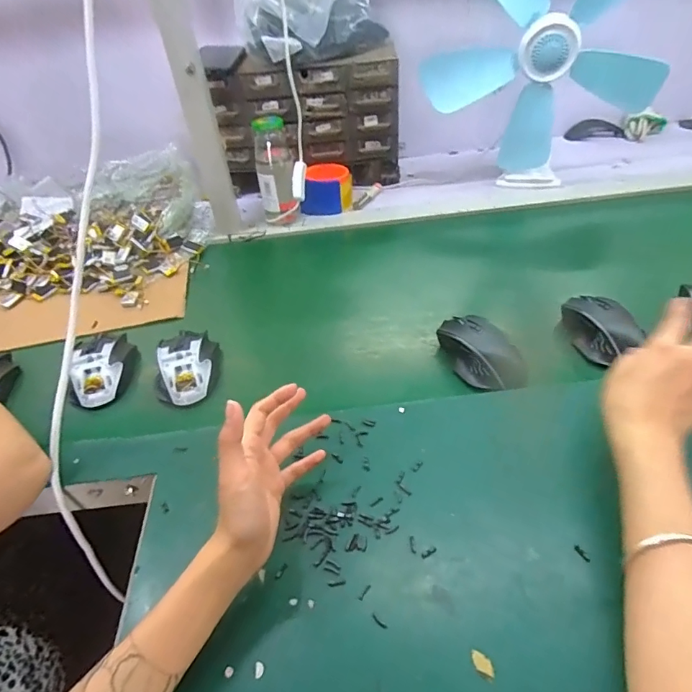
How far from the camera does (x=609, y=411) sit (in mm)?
392

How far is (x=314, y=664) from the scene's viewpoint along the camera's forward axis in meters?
0.341

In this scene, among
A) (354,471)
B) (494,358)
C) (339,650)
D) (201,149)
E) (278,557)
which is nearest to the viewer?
(339,650)

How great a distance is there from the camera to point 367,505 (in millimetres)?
424

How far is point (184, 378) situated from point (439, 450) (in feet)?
0.982

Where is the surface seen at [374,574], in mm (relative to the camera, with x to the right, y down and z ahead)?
(23, 186, 380)

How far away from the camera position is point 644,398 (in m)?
0.379

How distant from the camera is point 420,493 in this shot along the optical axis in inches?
16.76

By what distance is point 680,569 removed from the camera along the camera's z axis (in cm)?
31.1

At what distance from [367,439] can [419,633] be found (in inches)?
6.98

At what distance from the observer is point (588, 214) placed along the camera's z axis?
834mm

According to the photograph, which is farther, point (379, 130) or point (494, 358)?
point (379, 130)

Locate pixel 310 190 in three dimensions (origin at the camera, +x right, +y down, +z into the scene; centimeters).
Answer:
(-6.1, -26.7, 79.8)

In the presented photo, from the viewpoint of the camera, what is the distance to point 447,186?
2.829 ft

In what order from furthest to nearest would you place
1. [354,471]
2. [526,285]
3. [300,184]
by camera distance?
[526,285] → [300,184] → [354,471]

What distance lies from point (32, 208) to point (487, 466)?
0.805 m

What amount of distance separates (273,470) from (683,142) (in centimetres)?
105.6

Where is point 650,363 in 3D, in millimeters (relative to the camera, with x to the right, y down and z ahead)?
(256, 15, 392)

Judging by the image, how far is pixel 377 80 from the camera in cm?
75.8

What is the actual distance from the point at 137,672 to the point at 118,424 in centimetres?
29.8

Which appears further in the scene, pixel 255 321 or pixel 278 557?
pixel 255 321

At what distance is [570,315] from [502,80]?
0.403m

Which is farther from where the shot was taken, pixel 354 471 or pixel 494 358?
pixel 494 358
